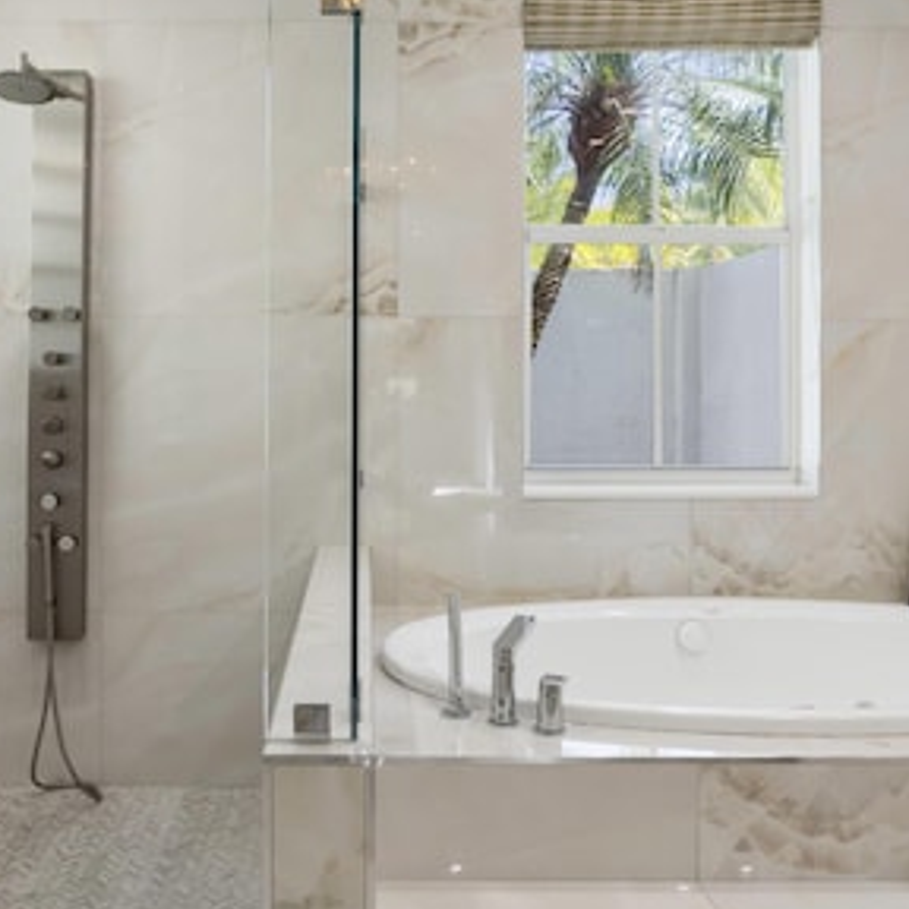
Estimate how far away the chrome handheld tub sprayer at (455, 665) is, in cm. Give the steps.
Opposite edges: (456, 597), (456, 719)
True size ≈ 24.0 cm
Size in the image = 719 - 597 = 122 px
Focal length ≈ 1120 px
Depth = focal length * true size / size in the image = 1120 * 24.0 / 122 = 220.3 cm
